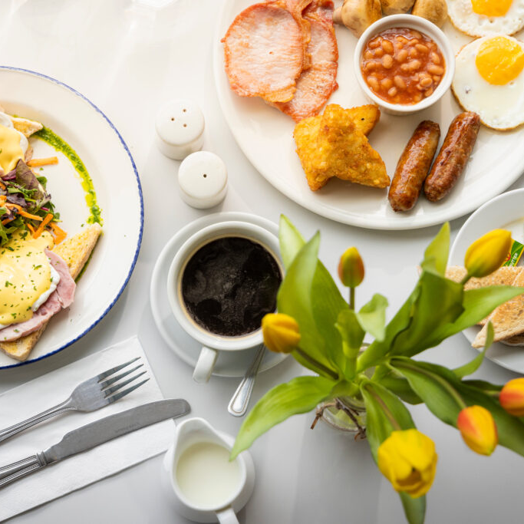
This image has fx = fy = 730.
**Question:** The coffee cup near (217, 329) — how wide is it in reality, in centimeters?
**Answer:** Best guess: 8.9 centimeters.

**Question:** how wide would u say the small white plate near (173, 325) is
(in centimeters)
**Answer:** Best guess: 12.9 centimeters.

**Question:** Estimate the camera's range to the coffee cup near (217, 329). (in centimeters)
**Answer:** I'd say 59.9 centimeters.

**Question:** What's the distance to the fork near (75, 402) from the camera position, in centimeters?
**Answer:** Close to 63.2 centimeters.

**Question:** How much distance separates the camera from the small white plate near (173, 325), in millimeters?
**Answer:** Looks like 632 millimeters.

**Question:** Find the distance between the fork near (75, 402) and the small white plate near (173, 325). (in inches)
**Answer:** Best guess: 4.2 inches.

